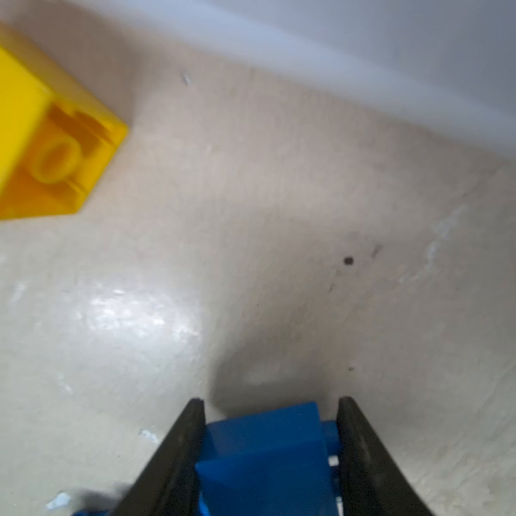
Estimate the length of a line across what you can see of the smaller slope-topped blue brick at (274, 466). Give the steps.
Real size ≈ 3.6 cm
Opposite edges: (199, 479), (327, 458)
Apparent size = √((327 − 199)² + (479 − 458)²) = 130 px
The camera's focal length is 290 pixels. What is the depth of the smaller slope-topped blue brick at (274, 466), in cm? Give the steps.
Distance from the camera = focal length × real size ÷ apparent size = 290 × 3.6 ÷ 130 = 8.0 cm
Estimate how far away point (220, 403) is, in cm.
10.6
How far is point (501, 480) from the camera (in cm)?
11.1
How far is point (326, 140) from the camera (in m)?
0.09
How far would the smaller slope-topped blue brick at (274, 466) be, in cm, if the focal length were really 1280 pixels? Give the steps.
Distance from the camera = focal length × real size ÷ apparent size = 1280 × 3.6 ÷ 130 = 35.4 cm
